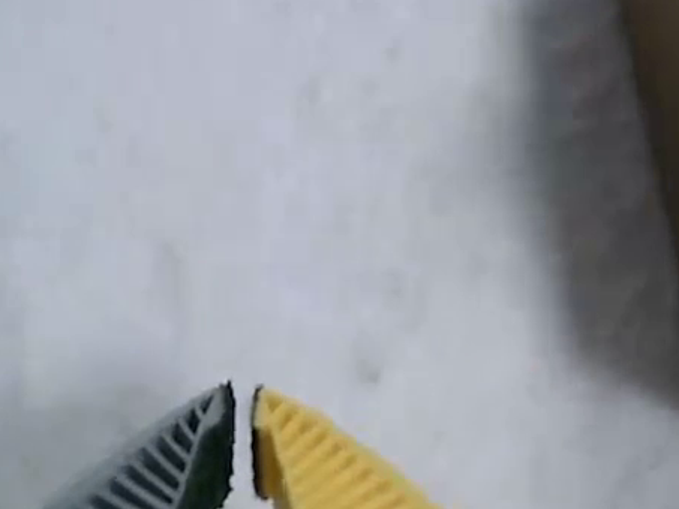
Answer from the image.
Could you tell me how far apart point (327,262) and point (657,472) really are? -> ~9.2 cm.
Could you tell me how far apart point (367,187) and point (198,201) really are? -> ~4.6 cm.
Could you tell me how far apart point (466,87) and point (490,119) really are? -> ~1.2 cm.
Estimate depth: point (198,201). -> ~18.3 cm.
Report the depth value at point (327,262). -> ~17.9 cm.
Quick one: depth of point (490,119)? -> ~19.7 cm.
